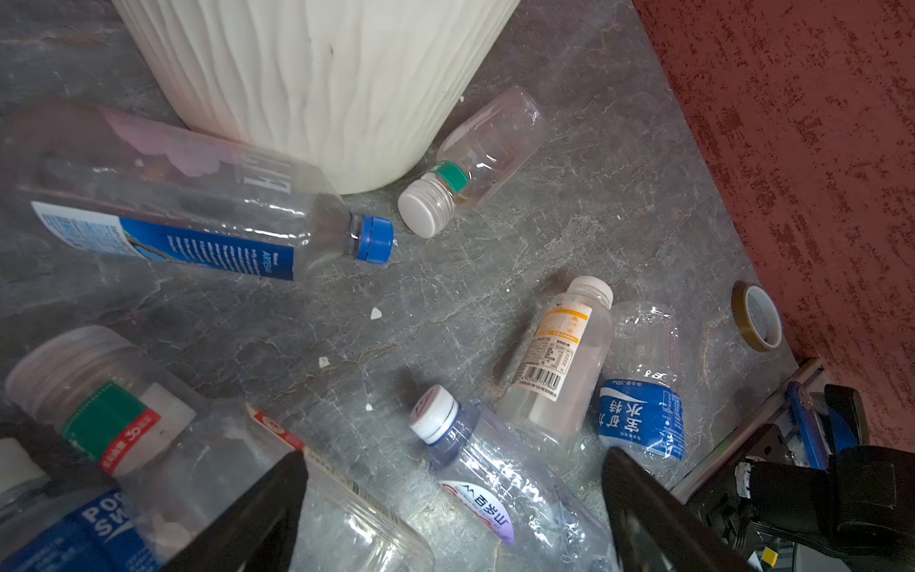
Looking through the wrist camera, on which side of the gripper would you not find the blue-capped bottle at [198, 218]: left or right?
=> Right.
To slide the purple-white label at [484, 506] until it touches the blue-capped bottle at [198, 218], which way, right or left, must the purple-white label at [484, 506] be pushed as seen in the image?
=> Left.
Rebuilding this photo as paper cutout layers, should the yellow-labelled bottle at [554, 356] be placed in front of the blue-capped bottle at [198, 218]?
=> No.
